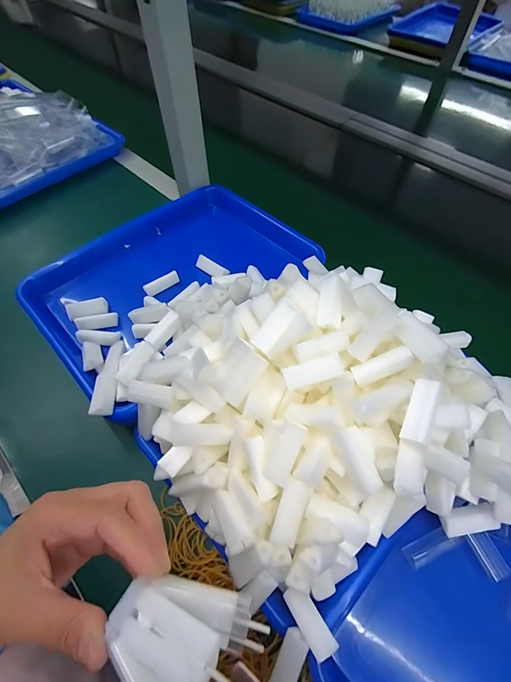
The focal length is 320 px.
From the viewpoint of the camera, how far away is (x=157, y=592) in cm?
16.4

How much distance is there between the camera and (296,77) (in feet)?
4.511

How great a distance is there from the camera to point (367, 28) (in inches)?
46.90

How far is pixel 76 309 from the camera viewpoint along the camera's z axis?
1.311 ft

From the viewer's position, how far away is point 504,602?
26.9 centimetres

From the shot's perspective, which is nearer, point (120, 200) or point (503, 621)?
point (503, 621)

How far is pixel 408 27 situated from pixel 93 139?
4.110ft

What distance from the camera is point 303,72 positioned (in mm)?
1360

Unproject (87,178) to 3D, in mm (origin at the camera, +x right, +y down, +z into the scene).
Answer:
(-322, -312, 619)

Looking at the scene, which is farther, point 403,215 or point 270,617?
point 403,215

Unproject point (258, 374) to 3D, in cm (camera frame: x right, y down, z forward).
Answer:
(0.2, 2.7, 26.3)

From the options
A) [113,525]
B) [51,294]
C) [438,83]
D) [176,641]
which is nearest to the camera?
[176,641]

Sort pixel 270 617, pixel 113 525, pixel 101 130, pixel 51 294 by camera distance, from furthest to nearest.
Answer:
pixel 101 130
pixel 51 294
pixel 270 617
pixel 113 525

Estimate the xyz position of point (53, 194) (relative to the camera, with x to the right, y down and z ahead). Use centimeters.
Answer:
(-37.5, -27.2, 59.8)

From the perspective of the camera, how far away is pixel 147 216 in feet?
1.578

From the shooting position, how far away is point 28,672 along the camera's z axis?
0.209 metres

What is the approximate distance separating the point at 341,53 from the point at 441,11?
375 mm

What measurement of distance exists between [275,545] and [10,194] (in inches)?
27.38

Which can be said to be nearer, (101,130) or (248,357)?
(248,357)

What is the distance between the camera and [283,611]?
24.9 centimetres

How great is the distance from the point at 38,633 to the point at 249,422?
16.7 cm

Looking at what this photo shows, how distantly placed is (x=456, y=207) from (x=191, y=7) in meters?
1.301

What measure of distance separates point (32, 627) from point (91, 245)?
409mm
